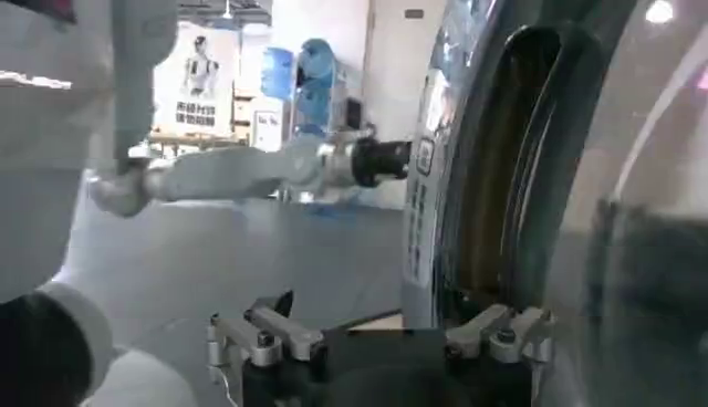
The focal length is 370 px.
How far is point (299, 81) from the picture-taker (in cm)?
297.6

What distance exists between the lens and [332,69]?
9.577 feet

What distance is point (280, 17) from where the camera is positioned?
316.0cm

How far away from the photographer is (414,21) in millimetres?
2951

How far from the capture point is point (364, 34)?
3.04m

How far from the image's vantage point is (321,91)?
9.700 ft

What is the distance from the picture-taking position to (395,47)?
300.4cm
